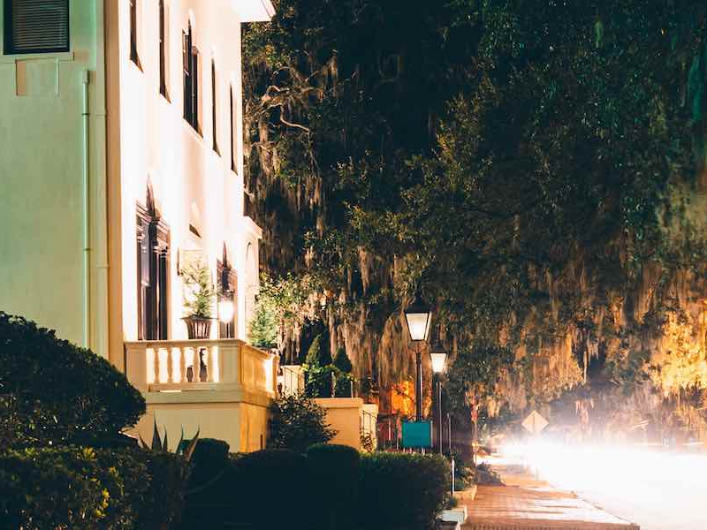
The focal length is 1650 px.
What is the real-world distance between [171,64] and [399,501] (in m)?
12.9

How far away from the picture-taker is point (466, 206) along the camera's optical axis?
32.5 meters

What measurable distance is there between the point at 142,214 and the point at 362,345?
13.9 meters

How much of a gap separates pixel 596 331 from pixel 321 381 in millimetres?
7197

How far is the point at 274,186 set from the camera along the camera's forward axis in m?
40.8

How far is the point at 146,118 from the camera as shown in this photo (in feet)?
84.8

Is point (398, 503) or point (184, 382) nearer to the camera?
point (398, 503)

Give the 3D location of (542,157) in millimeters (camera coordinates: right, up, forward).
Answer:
(3137, 1797, 27898)

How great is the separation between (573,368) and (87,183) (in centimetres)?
2269

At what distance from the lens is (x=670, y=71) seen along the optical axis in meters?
18.0

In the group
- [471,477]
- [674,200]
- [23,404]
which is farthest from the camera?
[471,477]

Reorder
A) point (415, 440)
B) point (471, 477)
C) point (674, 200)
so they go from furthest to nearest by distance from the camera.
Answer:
point (471, 477)
point (415, 440)
point (674, 200)

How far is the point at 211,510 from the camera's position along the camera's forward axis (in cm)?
1543

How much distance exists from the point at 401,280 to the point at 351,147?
15.8 feet

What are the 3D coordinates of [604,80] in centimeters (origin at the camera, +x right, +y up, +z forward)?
(293, 217, 1968)

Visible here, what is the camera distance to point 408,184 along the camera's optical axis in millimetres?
37747

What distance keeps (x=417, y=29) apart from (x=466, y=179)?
7.52 metres

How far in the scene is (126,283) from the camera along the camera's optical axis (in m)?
24.4

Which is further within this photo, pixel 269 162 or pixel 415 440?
pixel 269 162

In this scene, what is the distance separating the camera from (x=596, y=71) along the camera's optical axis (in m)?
19.8

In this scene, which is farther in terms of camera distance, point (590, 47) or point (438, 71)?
point (438, 71)

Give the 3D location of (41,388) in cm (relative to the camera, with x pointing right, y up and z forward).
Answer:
(-231, -91, 1202)

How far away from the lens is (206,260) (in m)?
31.1
